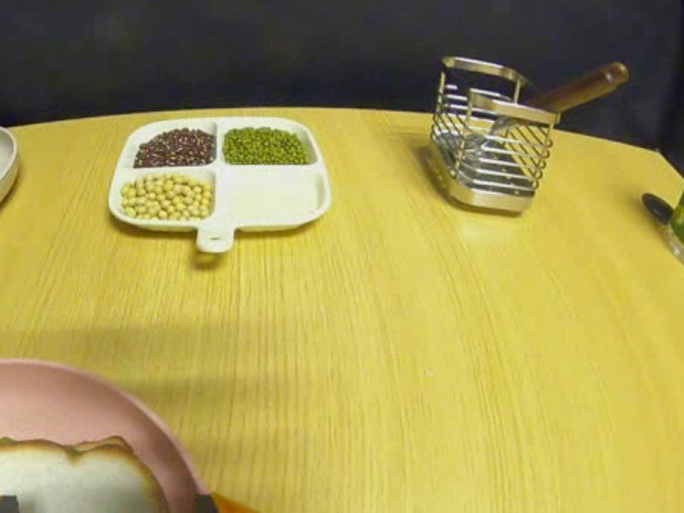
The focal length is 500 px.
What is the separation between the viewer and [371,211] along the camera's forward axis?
0.37 metres

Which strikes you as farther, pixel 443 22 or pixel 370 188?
pixel 443 22

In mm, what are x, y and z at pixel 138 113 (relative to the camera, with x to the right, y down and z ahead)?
(-198, -177, 476)

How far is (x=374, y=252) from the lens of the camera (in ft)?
1.09

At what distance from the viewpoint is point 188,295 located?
11.19 inches

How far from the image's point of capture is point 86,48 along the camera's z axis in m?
0.44

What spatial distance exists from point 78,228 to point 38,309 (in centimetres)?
8.9

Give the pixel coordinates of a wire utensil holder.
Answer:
(492, 144)

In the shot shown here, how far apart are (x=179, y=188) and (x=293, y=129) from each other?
5.21 inches

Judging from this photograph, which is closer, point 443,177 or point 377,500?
point 377,500

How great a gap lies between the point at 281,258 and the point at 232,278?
0.04 meters

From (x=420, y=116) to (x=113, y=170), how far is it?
0.31 m

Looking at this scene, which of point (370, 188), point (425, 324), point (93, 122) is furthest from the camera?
point (93, 122)

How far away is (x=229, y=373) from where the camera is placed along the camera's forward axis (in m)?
0.24

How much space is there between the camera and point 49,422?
0.593ft

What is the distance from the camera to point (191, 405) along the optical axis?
0.23 metres

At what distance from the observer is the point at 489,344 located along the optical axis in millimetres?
280

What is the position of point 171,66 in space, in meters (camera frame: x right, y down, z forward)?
(-0.158, -0.235, 0.478)

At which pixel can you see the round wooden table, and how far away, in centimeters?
[492, 385], 25.8 centimeters
